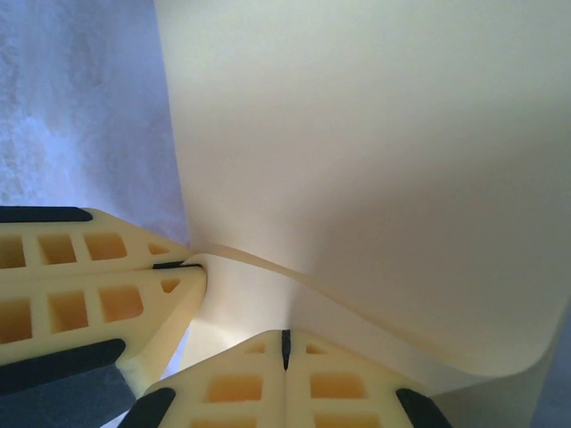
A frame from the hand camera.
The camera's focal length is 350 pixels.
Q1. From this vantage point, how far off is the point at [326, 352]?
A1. 0.077 meters

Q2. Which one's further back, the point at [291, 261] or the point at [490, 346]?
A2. the point at [291, 261]

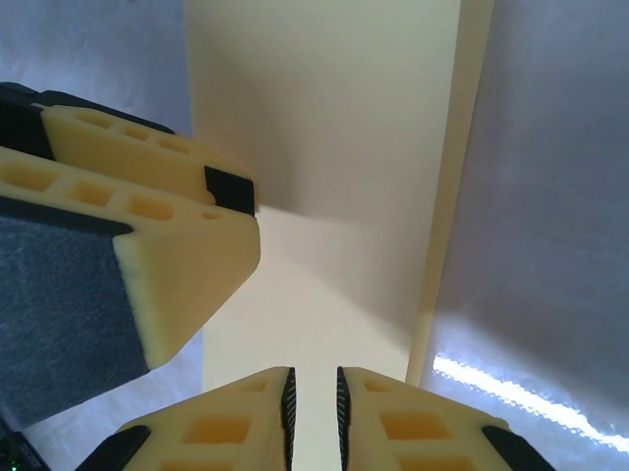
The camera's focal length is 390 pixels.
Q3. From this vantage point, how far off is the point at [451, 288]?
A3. 0.107 meters

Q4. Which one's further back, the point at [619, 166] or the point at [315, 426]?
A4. the point at [315, 426]

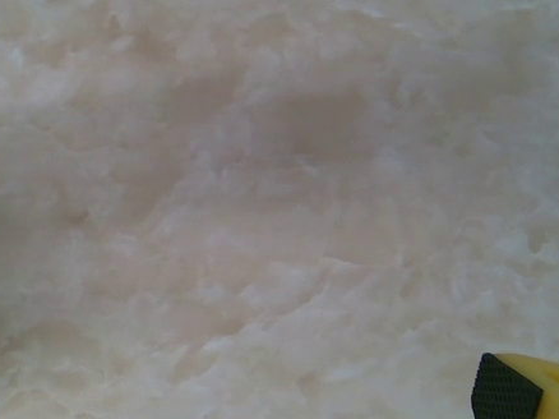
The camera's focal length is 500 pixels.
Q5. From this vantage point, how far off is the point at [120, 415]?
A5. 0.272 meters

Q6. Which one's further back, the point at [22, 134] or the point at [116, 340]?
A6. the point at [22, 134]

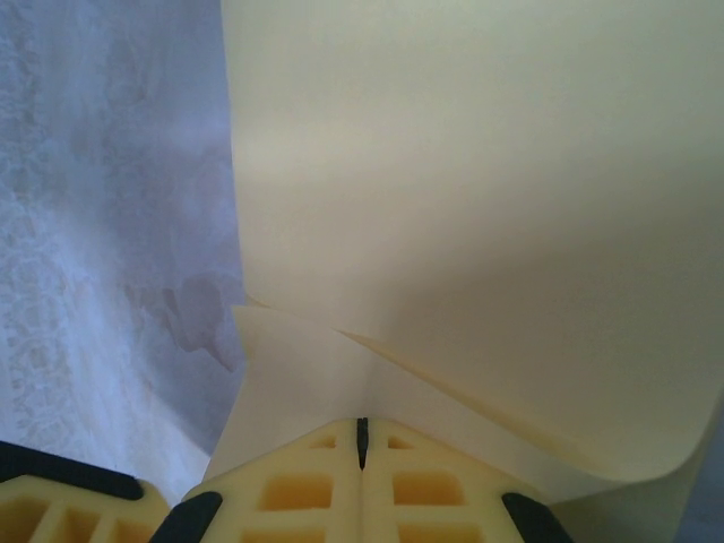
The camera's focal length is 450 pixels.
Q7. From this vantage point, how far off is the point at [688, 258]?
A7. 0.053 meters

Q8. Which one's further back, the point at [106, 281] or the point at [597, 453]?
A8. the point at [106, 281]

